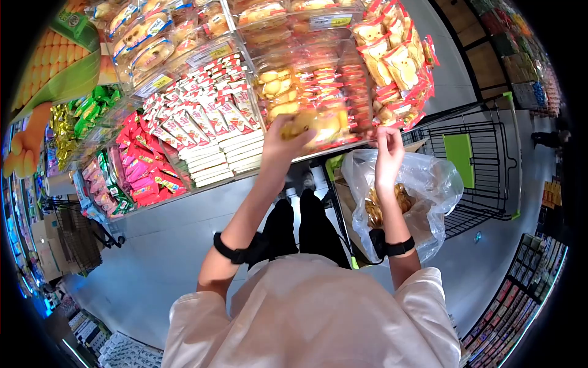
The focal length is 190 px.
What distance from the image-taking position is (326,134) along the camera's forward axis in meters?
0.29

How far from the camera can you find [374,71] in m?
0.25

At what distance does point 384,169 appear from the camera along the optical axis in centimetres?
29.2

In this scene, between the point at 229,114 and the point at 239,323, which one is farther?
the point at 229,114

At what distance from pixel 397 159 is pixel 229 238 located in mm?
310

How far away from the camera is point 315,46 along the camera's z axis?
0.34 meters

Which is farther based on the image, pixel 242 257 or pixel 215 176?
pixel 215 176

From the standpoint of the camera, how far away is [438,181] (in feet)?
1.49

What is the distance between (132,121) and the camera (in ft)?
0.98

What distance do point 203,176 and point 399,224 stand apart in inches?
17.99

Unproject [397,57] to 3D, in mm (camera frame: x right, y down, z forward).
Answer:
(172, -202, 210)

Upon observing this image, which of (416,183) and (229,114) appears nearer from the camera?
(229,114)

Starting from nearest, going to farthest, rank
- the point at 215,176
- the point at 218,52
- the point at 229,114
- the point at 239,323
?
the point at 239,323
the point at 218,52
the point at 229,114
the point at 215,176

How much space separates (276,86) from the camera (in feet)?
1.29

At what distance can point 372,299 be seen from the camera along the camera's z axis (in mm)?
205

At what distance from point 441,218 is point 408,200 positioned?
0.833 feet

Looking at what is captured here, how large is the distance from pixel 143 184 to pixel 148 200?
0.05 meters

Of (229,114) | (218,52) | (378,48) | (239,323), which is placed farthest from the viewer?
(229,114)

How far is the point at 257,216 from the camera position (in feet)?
0.96

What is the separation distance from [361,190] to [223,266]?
1.238ft

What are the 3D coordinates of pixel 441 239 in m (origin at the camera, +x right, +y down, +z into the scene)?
(0.509, 0.183, 0.457)

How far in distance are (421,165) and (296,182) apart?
93.1cm

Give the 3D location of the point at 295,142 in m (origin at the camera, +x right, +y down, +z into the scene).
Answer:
(0.010, -0.064, 0.278)
